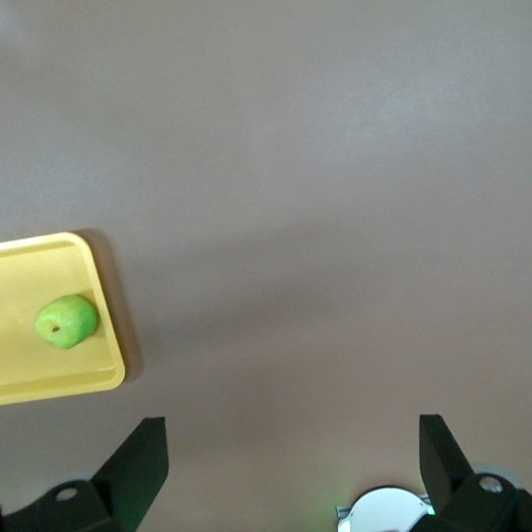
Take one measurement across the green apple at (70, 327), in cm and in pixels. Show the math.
Actual size ≈ 7.2 cm
Edges: (53, 301), (80, 342)
Apparent size = √((80 - 53)² + (342 - 301)²) = 49 px
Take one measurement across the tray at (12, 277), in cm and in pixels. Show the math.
Actual size ≈ 26.5 cm
Edges: (24, 240), (45, 397)
Apparent size = √((45 - 24)² + (397 - 240)²) = 158 px
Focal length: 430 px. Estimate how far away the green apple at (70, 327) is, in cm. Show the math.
Depth = focal length × actual size / apparent size = 430 × 7.2 / 49 = 63.2 cm
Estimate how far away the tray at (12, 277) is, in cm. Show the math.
Depth = focal length × actual size / apparent size = 430 × 26.5 / 158 = 72.1 cm
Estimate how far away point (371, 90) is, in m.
0.60
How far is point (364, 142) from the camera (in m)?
0.62
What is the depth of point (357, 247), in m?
0.66
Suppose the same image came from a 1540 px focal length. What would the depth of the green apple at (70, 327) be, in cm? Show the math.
Depth = focal length × actual size / apparent size = 1540 × 7.2 / 49 = 226.3 cm
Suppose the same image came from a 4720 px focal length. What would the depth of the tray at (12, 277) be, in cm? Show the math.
Depth = focal length × actual size / apparent size = 4720 × 26.5 / 158 = 791.6 cm
